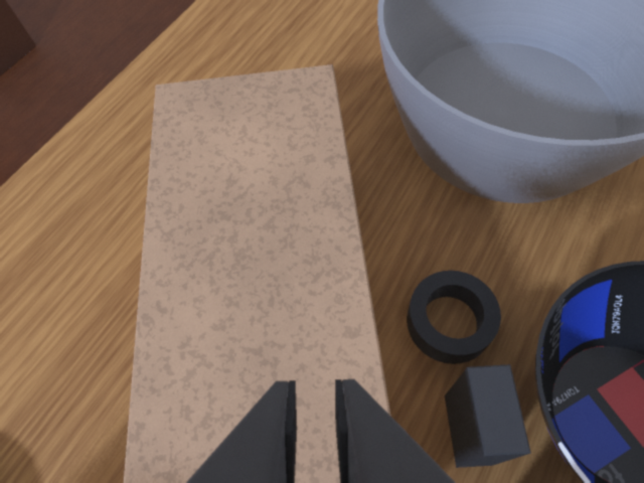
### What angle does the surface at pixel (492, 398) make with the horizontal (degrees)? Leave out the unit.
0

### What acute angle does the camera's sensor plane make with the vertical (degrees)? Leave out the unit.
61

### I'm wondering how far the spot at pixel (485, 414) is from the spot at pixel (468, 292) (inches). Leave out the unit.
4

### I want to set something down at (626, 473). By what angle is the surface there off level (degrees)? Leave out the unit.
0

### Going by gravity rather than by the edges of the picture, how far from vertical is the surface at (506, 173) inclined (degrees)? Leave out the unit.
16

